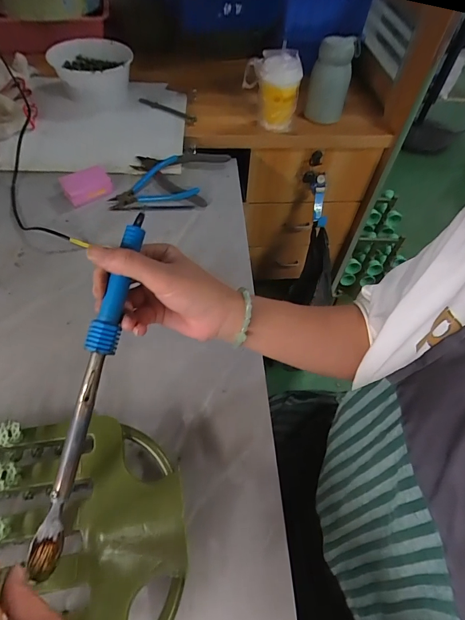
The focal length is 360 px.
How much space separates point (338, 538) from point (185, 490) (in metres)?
0.15

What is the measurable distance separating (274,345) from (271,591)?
0.23m

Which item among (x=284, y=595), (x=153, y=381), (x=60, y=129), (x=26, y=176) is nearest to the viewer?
(x=284, y=595)

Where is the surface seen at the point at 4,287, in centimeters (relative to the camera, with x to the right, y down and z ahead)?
(-32.4, -3.1, 50.7)

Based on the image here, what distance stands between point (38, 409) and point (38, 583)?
181mm

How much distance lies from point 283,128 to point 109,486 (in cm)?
71.5

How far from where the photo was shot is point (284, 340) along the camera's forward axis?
0.36 metres

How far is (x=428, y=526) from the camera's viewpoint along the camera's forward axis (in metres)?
0.24

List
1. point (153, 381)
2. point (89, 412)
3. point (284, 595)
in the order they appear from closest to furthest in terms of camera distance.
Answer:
point (89, 412), point (284, 595), point (153, 381)

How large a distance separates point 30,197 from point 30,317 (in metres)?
0.26

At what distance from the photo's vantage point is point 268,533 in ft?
1.14

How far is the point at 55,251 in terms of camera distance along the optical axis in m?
0.55

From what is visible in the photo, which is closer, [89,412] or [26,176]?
[89,412]

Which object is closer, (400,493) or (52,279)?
(400,493)

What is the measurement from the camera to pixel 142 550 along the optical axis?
0.28 meters

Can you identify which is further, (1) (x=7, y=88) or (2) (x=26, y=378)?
(1) (x=7, y=88)

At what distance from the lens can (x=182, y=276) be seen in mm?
300

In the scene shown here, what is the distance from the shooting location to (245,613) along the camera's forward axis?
318 mm

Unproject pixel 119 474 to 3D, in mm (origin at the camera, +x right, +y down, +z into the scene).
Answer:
(-100, 145, 315)

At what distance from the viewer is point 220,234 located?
22.63 inches

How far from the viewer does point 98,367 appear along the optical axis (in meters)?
0.29

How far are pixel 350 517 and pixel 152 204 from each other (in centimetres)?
52.9

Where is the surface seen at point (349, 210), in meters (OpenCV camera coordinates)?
(0.303, -0.260, 0.926)
